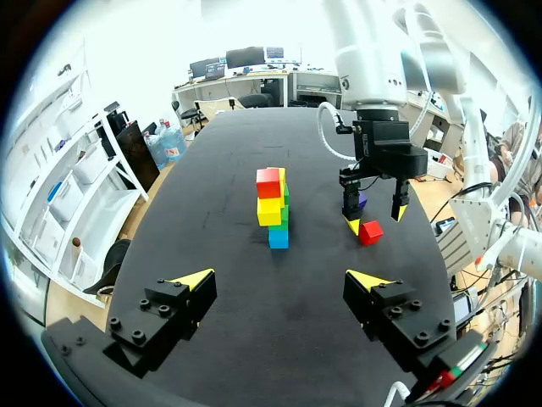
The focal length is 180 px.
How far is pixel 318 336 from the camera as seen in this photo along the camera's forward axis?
0.20 meters

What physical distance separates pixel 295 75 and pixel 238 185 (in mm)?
2490

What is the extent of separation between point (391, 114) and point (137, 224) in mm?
1806

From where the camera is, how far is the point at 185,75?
78.16 inches

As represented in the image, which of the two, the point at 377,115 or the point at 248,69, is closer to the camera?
the point at 377,115

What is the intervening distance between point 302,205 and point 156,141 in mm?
2004

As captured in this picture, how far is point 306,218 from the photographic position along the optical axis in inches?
13.03

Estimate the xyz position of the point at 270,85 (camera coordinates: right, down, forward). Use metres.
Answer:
(-0.118, -1.663, 2.021)

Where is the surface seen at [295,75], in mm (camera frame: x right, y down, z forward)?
(240, -1881, 2045)

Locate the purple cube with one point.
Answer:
(362, 201)

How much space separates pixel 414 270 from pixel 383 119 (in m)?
0.26

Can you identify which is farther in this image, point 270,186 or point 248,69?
point 248,69

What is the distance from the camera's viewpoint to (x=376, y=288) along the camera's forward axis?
0.224 ft

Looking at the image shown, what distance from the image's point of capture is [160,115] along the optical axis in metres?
1.80

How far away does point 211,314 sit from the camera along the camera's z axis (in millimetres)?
220

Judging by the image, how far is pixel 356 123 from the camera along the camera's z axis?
0.672 ft

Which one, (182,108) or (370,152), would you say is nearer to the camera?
(370,152)

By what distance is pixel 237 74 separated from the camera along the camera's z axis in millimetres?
1995

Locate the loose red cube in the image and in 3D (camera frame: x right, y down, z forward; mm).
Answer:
[370,233], at (153, 44, 269)
